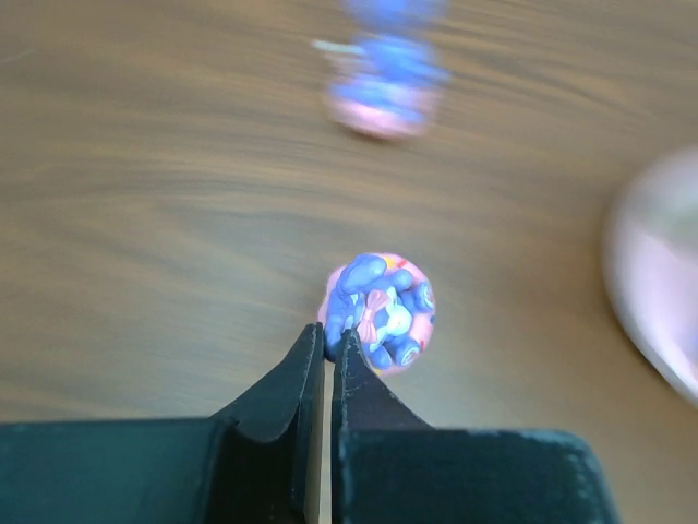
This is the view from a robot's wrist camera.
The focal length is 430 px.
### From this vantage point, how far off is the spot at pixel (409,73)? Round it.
0.27 meters

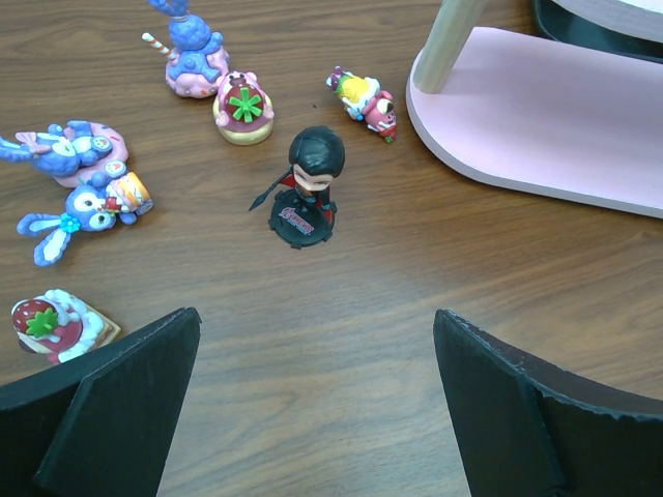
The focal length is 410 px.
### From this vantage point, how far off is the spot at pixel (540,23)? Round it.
0.45 meters

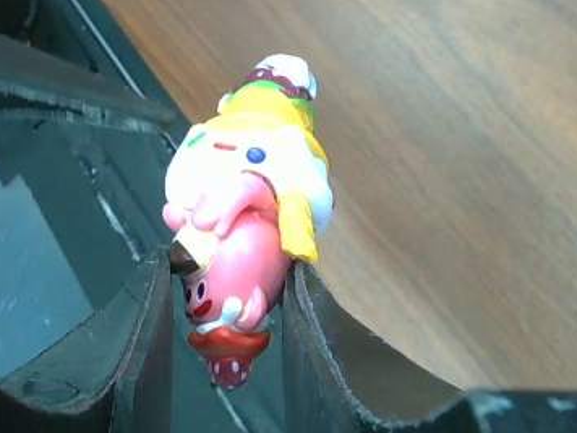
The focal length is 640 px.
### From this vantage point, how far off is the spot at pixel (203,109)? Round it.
0.43 meters

